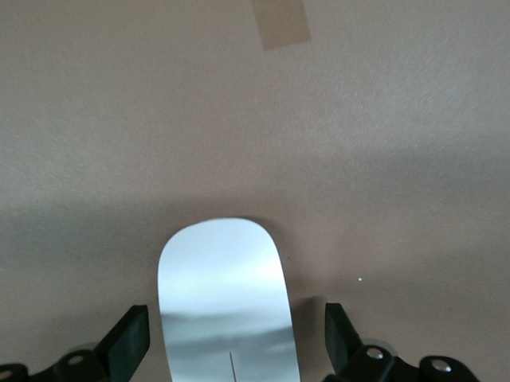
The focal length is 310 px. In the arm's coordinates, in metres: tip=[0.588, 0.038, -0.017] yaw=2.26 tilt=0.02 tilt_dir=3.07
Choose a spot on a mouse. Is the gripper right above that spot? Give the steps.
Mouse: at (224, 302)
Going straight down, the gripper lands at: (238, 311)
Offset right in the image ≈ -0.005 m
Offset up in the image ≈ 0.014 m
Image right, in the arm's axes = (cos(yaw), sin(yaw)) = (cos(2.26), sin(2.26)) = (-0.636, 0.772)
Image up, in the arm's axes = (-sin(yaw), cos(yaw)) = (-0.772, -0.636)
Move = offset right × image right + offset up × image up = -0.005 × (-0.636, 0.772) + 0.014 × (-0.772, -0.636) = (-0.008, -0.013) m
Target = tip + move = (0.588, 0.038) + (-0.008, -0.013) = (0.580, 0.025) m
Length of the move = √((-0.008)² + (-0.013)²) = 0.015 m
Lined up (within 0.02 m)? 0.015 < 0.02, so yes
